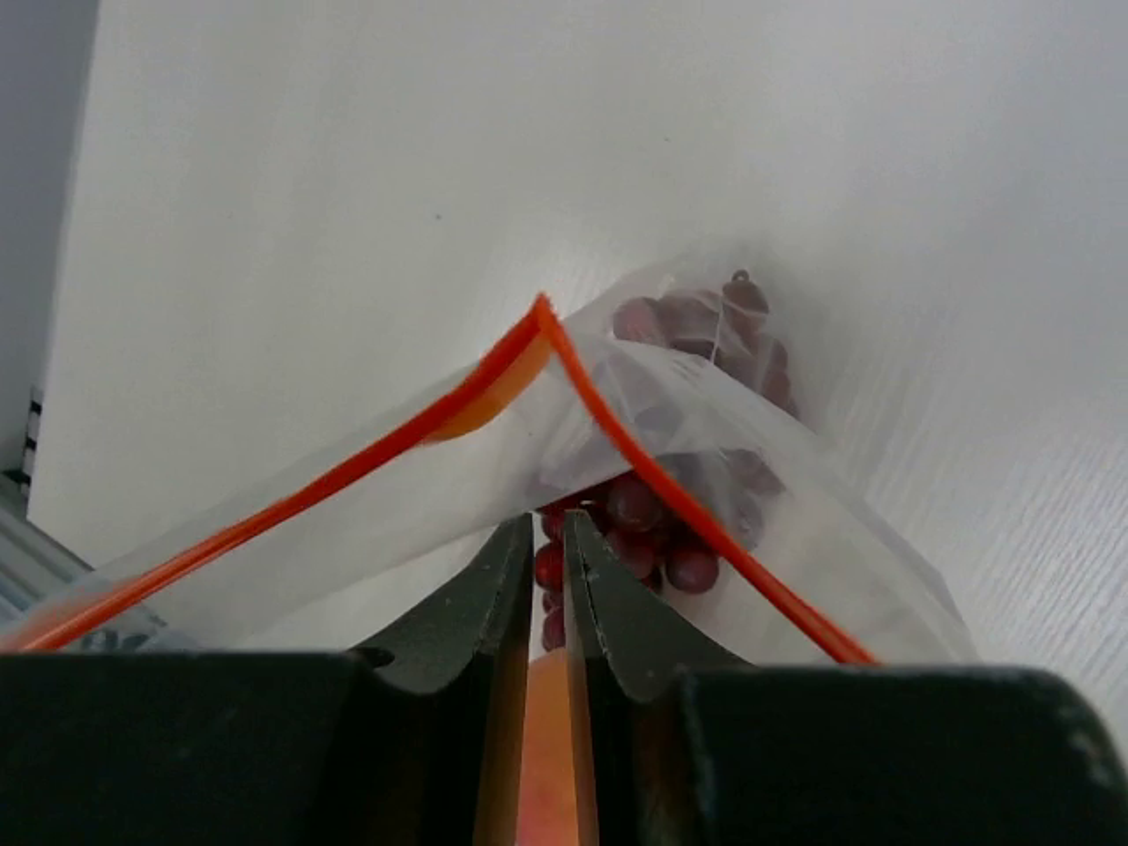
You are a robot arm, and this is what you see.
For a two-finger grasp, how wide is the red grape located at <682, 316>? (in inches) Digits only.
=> 0.9
